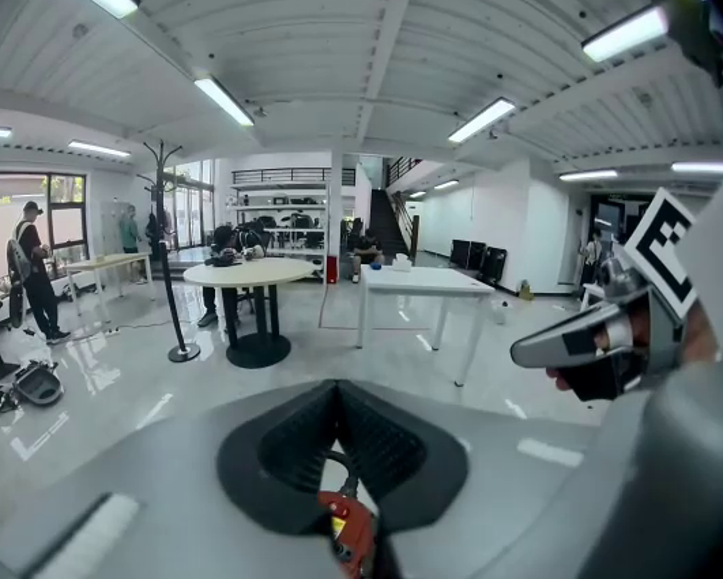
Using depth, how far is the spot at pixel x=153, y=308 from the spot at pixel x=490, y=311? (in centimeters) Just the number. 461.1
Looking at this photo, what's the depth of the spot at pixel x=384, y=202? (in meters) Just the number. 6.438
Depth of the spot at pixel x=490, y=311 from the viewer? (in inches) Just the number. 107.5
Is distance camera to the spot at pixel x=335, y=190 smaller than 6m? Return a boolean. True
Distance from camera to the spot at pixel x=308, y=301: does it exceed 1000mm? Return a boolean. True
